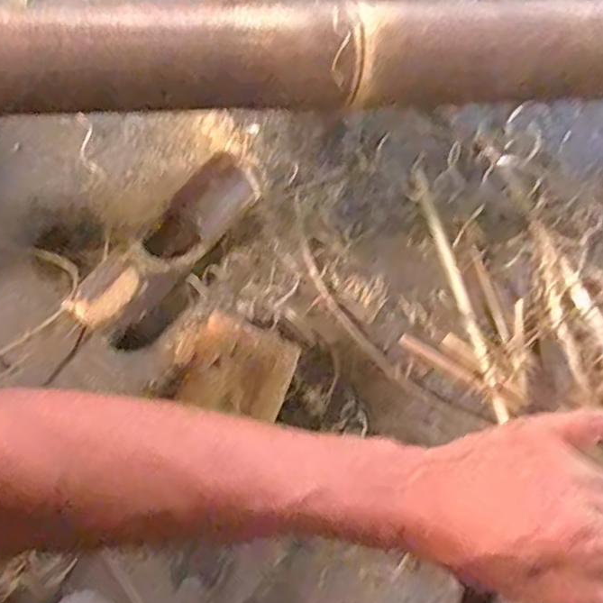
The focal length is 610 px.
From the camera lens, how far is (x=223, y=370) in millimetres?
691

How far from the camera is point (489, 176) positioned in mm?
866

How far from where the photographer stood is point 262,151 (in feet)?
2.76

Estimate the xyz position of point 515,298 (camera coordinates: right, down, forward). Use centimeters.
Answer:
(26.8, -0.5, 80.3)

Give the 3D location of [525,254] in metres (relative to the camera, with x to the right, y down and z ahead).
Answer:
(0.286, -0.062, 0.815)

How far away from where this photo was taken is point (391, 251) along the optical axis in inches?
32.05

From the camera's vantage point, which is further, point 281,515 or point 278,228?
point 278,228

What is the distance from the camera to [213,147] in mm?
831

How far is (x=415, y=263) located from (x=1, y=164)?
56.4 cm

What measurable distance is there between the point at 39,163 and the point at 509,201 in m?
0.64

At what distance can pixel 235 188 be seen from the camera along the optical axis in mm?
757

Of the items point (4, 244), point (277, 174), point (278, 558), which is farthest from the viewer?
point (277, 174)

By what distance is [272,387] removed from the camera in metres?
0.69

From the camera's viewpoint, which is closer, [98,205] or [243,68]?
[243,68]

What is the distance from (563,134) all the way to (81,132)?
66.9cm

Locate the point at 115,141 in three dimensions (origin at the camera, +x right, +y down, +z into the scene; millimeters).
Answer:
(-255, -219, 810)

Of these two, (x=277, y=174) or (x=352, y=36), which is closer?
(x=352, y=36)

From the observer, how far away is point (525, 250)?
813 mm

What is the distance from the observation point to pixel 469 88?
0.50m

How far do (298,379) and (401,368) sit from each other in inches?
5.08

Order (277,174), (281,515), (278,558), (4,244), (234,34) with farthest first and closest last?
(277,174) > (4,244) > (278,558) > (234,34) > (281,515)

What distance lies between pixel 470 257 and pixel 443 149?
0.558 feet

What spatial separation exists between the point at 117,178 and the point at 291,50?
42.2cm
